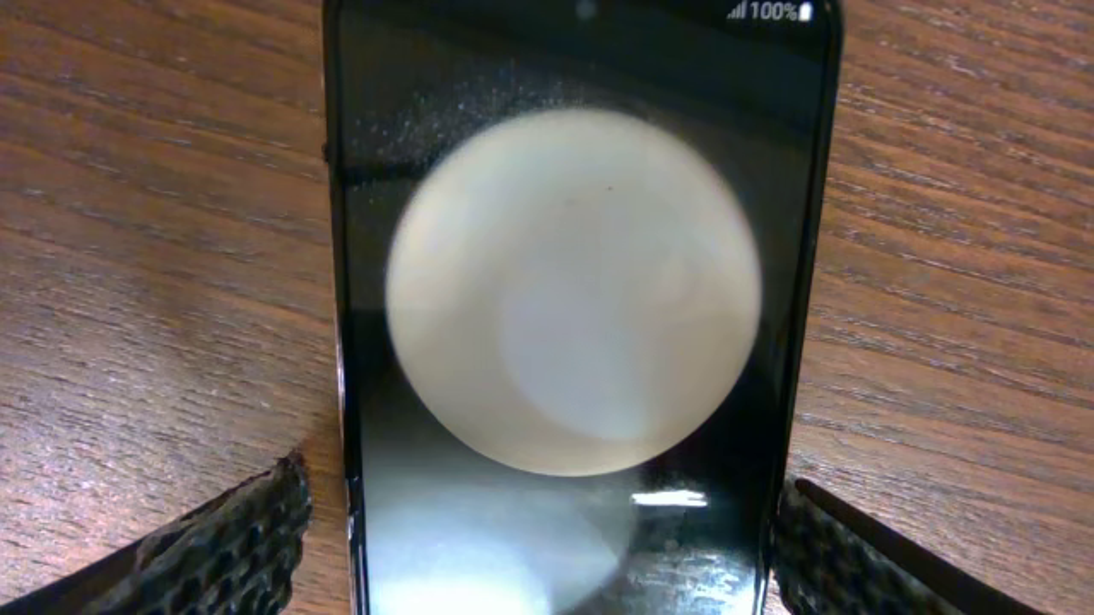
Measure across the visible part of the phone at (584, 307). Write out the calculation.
Real size ≈ 7.6 cm
Edge pixels: (337, 307), (805, 307)
Size in pixels = 805 - 337 = 468 px
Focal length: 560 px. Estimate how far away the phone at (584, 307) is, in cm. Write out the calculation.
Distance from the camera = focal length · real size / size in pixels = 560 · 7.6 / 468 = 9.1 cm
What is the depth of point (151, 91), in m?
0.088
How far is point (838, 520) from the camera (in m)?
0.079
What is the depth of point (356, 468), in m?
0.095
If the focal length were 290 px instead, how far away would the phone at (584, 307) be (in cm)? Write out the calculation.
Distance from the camera = focal length · real size / size in pixels = 290 · 7.6 / 468 = 4.7 cm
